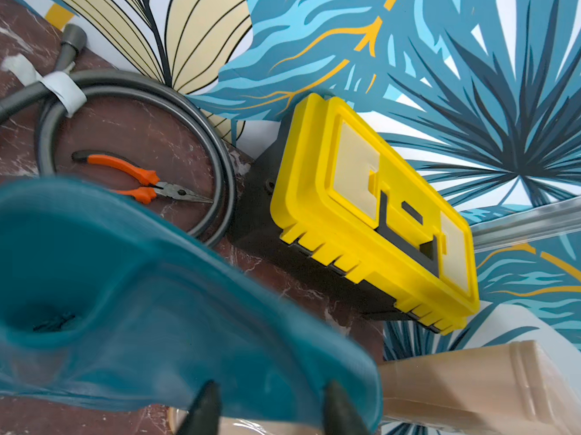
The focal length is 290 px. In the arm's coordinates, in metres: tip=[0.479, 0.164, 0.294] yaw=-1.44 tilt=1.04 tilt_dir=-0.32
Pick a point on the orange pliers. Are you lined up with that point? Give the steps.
Orange pliers: at (145, 196)
Going straight down, the gripper lands at: (110, 375)
Offset right in the picture ≈ -0.007 m (measured in the arm's xy plane; from this camera angle, the point appears right of the landing spot)
Offset up in the picture ≈ 0.178 m
Picture right, in the arm's axes = (cos(yaw), sin(yaw)) = (cos(-1.44), sin(-1.44)) = (0.130, -0.991)
Picture up, in the arm's axes = (-sin(yaw), cos(yaw)) = (0.991, 0.130)
Move = offset right · picture right + offset up · picture up = -0.007 · (0.130, -0.991) + 0.178 · (0.991, 0.130) = (0.175, 0.030) m
Goal = tip + move = (0.479, 0.164) + (0.175, 0.030) = (0.654, 0.194) m
Distance to move = √(0.175² + 0.030²) = 0.178 m
Lined up (within 0.02 m)? 0.178 ≥ 0.02, so no
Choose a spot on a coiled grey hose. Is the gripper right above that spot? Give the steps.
Coiled grey hose: at (227, 183)
Going straight down, the gripper lands at: (110, 375)
Offset right in the picture ≈ 0.100 m
Offset up in the picture ≈ 0.238 m
Picture right, in the arm's axes = (cos(yaw), sin(yaw)) = (cos(-1.44), sin(-1.44)) = (0.130, -0.991)
Picture up, in the arm's axes = (-sin(yaw), cos(yaw)) = (0.991, 0.130)
Move = offset right · picture right + offset up · picture up = 0.100 · (0.130, -0.991) + 0.238 · (0.991, 0.130) = (0.249, -0.068) m
Goal = tip + move = (0.479, 0.164) + (0.249, -0.068) = (0.728, 0.096) m
Distance to move = √(0.249² + (-0.068)²) = 0.258 m
Lined up (within 0.02 m)? 0.258 ≥ 0.02, so no
